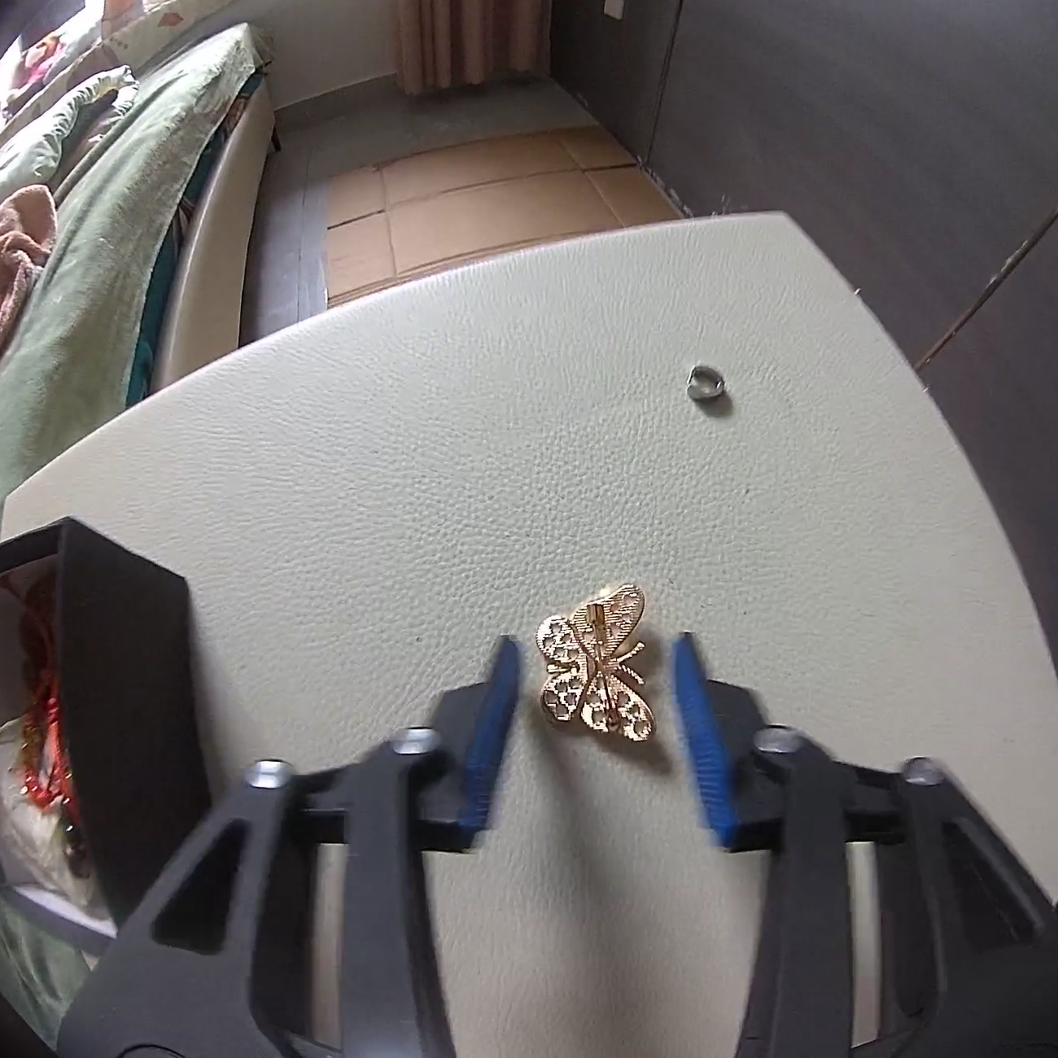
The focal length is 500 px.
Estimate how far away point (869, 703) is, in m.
0.132
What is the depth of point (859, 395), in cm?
16.9
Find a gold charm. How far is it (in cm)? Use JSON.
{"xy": [591, 677], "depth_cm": 12.6}
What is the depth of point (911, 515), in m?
0.154
